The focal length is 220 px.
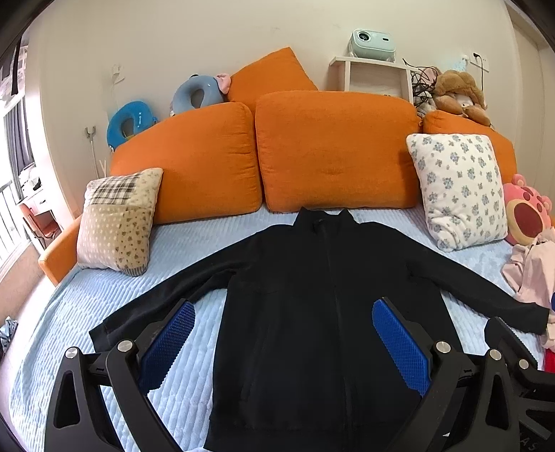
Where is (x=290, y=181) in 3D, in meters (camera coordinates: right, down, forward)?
(0.041, -0.138, 0.666)

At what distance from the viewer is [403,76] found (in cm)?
54.2

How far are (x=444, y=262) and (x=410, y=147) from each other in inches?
13.85

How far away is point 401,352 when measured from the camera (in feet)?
0.232

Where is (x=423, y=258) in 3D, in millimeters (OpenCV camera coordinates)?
(370, 79, 461)

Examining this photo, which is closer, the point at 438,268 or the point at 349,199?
the point at 438,268

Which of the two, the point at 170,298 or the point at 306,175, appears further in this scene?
the point at 306,175

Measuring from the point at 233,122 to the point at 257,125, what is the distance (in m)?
0.077

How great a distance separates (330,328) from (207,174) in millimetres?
571

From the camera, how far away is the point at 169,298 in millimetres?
449

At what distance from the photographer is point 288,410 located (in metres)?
0.237

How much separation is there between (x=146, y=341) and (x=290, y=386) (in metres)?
0.298

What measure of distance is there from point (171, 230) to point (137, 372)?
78.6 cm

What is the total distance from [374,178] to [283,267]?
0.406 meters

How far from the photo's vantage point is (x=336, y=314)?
0.385m

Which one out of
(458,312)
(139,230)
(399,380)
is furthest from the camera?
(139,230)

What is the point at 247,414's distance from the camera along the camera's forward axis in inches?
9.26

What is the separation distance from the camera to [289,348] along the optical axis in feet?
1.108

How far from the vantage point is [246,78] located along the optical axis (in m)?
0.668

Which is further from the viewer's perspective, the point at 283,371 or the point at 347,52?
the point at 347,52

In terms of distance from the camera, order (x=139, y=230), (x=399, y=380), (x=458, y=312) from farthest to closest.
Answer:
(x=139, y=230) > (x=458, y=312) > (x=399, y=380)

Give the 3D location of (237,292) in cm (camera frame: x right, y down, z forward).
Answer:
(-8.8, 14.4, 45.7)

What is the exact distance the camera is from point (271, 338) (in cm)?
36.1
